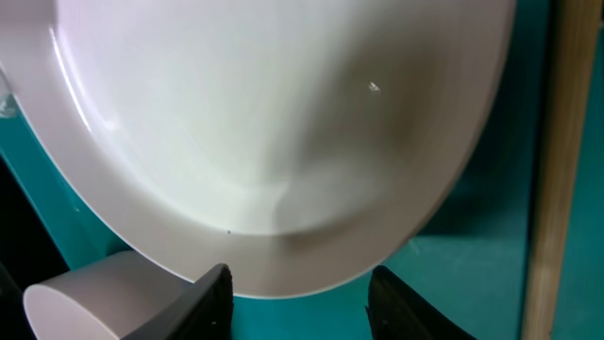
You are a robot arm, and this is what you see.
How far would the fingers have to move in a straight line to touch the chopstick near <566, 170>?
0.082 metres
